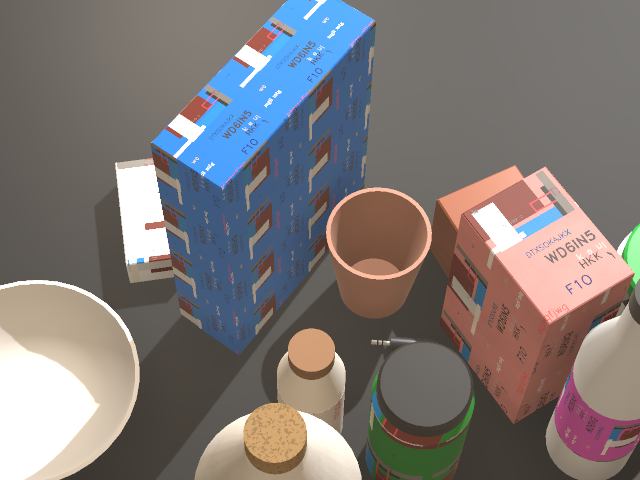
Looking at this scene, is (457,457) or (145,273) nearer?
(457,457)

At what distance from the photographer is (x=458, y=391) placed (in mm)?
854

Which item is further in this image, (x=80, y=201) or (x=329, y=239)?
(x=80, y=201)

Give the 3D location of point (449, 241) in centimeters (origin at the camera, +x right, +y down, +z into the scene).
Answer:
(9.4, 0.1, 100.1)

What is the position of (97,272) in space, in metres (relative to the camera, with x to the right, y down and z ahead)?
(-0.168, 0.025, 1.040)

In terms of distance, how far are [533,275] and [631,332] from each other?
8.1cm

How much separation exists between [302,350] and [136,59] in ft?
1.218

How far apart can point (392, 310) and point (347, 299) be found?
0.115ft

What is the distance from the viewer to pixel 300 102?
83.4 centimetres

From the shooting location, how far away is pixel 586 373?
2.787 feet

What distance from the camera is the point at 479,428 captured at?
98.2 centimetres

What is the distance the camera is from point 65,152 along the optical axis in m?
1.092

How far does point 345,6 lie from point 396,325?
0.861 ft

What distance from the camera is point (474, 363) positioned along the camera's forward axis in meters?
0.993

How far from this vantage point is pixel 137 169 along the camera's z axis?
1.050 meters

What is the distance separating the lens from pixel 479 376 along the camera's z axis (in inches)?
39.27
